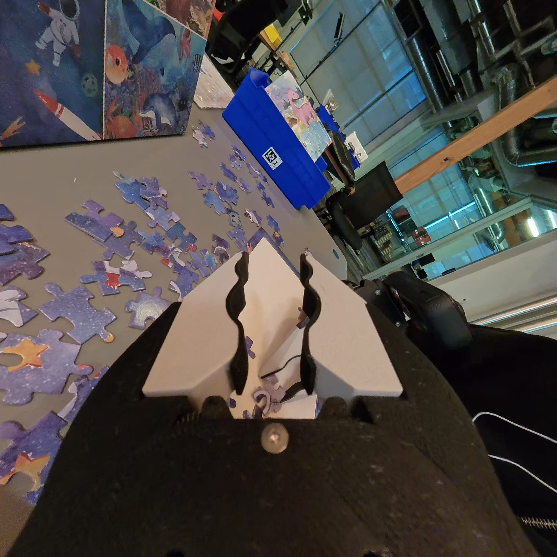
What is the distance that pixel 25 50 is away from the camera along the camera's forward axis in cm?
14.2

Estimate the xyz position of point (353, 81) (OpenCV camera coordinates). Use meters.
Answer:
(1.583, -4.152, 4.915)

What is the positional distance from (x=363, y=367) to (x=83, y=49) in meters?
0.27

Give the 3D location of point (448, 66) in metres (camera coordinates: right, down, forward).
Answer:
(2.793, -3.491, 3.850)

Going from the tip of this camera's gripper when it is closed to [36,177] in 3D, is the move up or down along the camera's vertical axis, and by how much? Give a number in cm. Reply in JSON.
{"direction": "up", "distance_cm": 5.7}

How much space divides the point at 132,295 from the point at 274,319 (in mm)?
173

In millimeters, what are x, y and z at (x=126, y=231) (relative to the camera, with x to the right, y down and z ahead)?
(-131, -40, 200)

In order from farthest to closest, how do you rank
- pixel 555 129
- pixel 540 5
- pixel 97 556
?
pixel 540 5
pixel 555 129
pixel 97 556

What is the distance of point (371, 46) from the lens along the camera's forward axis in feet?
14.99

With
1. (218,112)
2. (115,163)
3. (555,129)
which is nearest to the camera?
(115,163)

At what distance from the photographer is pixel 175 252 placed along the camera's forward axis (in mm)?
232

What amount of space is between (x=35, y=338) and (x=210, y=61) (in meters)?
0.74

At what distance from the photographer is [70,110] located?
18.3 cm

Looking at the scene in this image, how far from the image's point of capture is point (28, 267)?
14.0cm

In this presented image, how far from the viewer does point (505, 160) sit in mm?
3378

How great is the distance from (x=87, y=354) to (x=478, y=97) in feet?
16.46

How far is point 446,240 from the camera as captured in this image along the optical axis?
3506 millimetres

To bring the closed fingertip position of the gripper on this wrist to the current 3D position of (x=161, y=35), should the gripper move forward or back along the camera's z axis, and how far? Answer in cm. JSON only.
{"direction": "forward", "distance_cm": 7.1}

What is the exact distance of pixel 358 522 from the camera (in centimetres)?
4.0

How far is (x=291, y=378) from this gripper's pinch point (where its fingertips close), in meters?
0.18

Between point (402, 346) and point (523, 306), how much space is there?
11.333ft

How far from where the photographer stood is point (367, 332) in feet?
0.27

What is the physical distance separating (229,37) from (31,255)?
2.40 metres

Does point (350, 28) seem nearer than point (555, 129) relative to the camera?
No

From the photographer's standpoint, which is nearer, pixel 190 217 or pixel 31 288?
pixel 31 288

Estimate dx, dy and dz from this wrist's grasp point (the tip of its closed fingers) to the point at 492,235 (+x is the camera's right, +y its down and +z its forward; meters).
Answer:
(3.501, -0.695, 3.672)

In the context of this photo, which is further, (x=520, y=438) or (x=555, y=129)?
(x=555, y=129)
